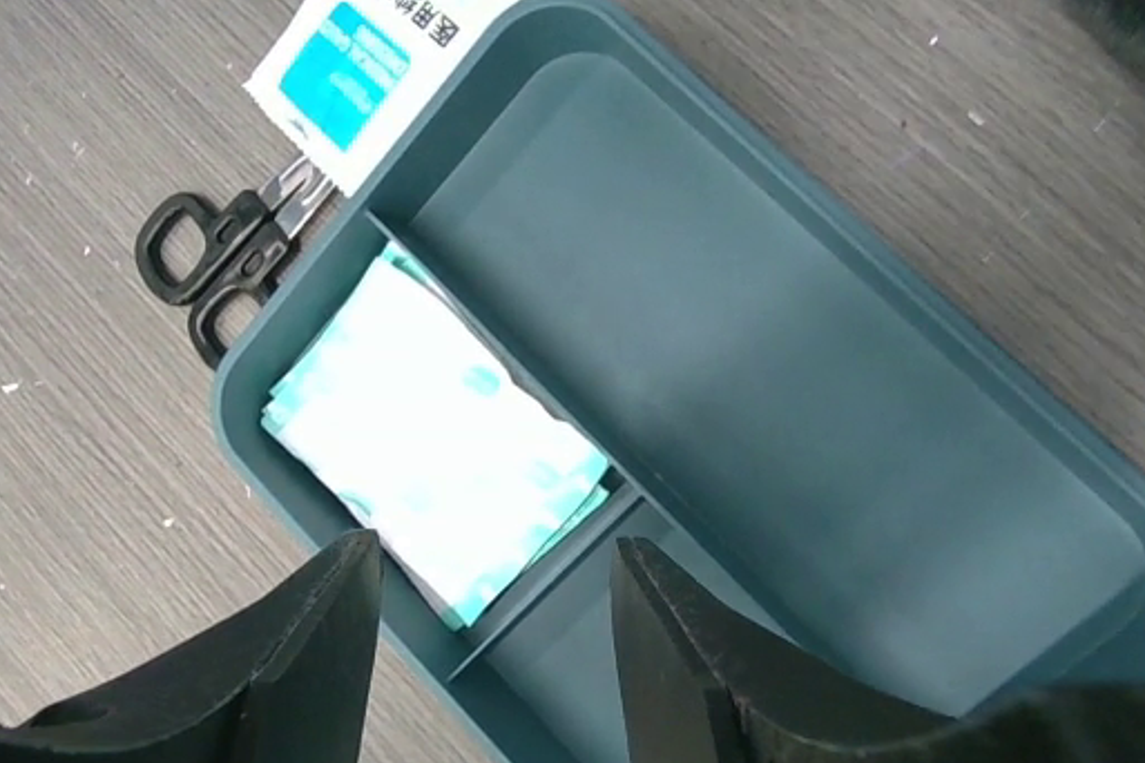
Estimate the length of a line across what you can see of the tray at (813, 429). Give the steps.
Actual size ≈ 15.4 cm
Edges: (493, 748), (914, 274)
Size in the image = √((914 - 493)² + (748 - 274)²) = 634 px
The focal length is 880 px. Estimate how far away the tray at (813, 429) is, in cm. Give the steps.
Distance from the camera = focal length · actual size / size in the image = 880 · 15.4 / 634 = 21.4 cm
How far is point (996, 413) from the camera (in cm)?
21.1
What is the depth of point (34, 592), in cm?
30.8
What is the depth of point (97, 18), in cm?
28.3
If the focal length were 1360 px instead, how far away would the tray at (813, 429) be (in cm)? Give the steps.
Distance from the camera = focal length · actual size / size in the image = 1360 · 15.4 / 634 = 33.0 cm
